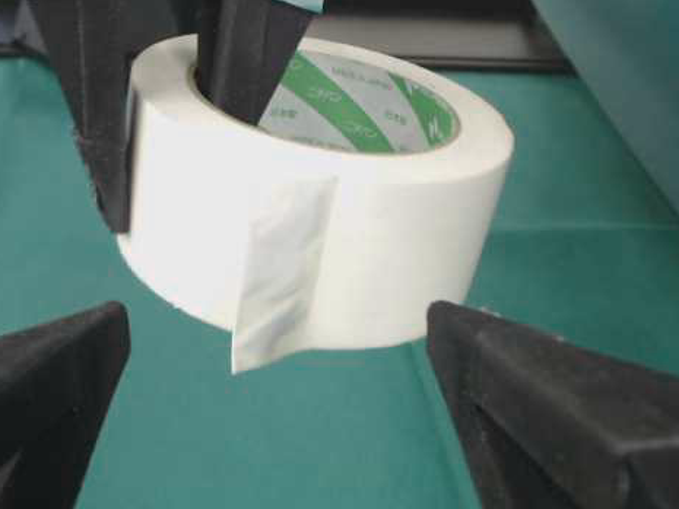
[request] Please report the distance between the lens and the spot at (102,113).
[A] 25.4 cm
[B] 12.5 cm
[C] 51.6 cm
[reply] [A] 25.4 cm
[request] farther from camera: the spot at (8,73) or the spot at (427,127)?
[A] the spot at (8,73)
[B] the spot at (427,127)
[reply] [A] the spot at (8,73)
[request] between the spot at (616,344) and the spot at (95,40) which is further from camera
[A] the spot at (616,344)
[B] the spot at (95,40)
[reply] [A] the spot at (616,344)
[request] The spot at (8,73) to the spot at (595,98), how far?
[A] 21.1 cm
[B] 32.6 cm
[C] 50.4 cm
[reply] [C] 50.4 cm
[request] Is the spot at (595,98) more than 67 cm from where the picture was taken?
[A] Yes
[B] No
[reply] [A] Yes
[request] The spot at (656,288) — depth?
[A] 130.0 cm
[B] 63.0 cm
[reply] [B] 63.0 cm
